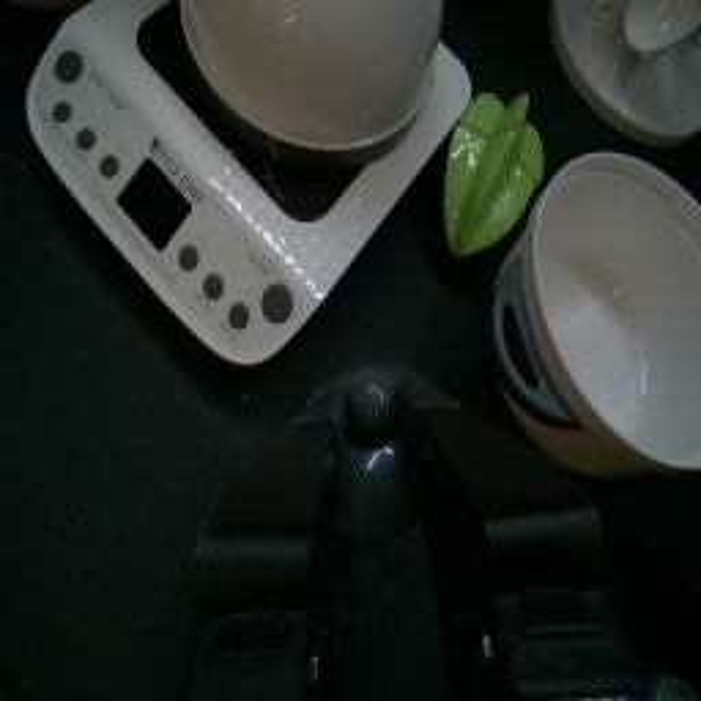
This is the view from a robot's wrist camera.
Quick one: depth of the spot at <390, 661>?
6.4 inches
Quick one: depth of the empty white bowl at <617, 305>?
8.9 inches
Quick one: depth of the spot at <672, 138>?
11.1 inches
Quick one: depth of the spot at <162, 595>?
6.1 inches
Quick one: depth of the spot at <365, 121>?
6.9 inches
Quick one: depth of the spot at <622, 308>?
8.9 inches
